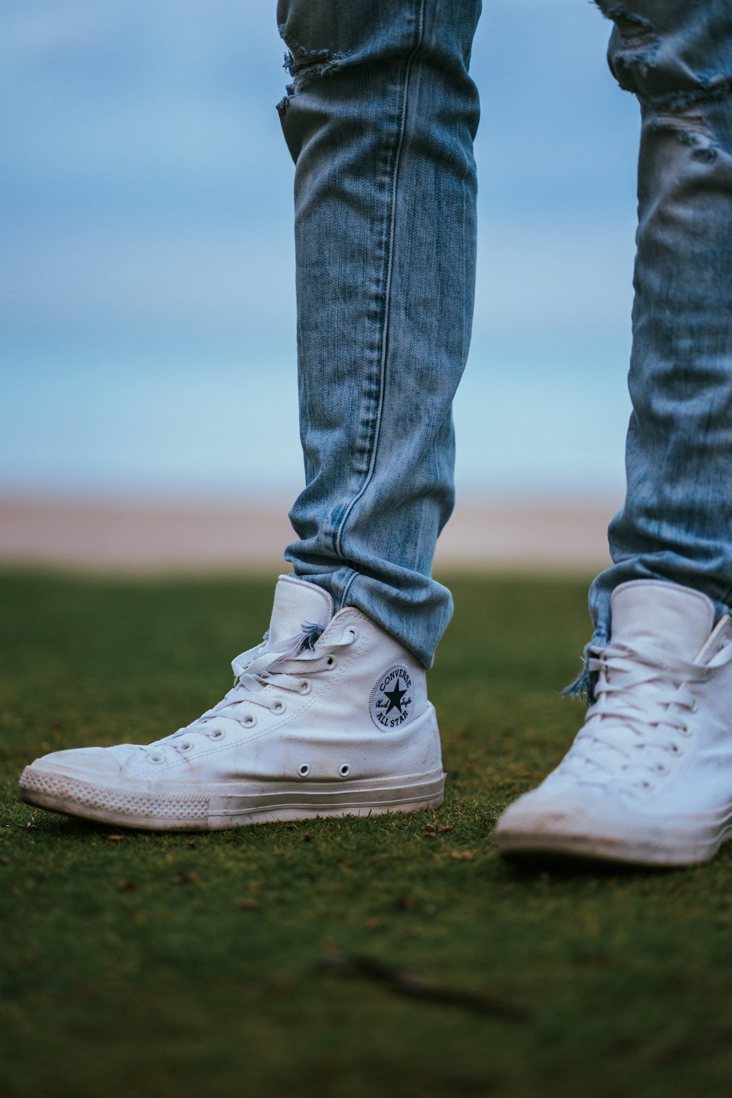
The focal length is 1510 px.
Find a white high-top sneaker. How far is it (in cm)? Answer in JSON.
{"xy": [273, 735], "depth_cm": 113.9}
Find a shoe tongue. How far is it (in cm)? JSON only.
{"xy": [662, 616], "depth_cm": 102.4}
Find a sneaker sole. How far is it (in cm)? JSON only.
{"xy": [224, 800], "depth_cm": 111.9}
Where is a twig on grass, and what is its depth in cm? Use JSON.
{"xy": [419, 985], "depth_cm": 80.6}
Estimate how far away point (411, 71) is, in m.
1.150
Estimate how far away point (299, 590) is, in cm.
116.5
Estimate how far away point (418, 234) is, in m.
1.176
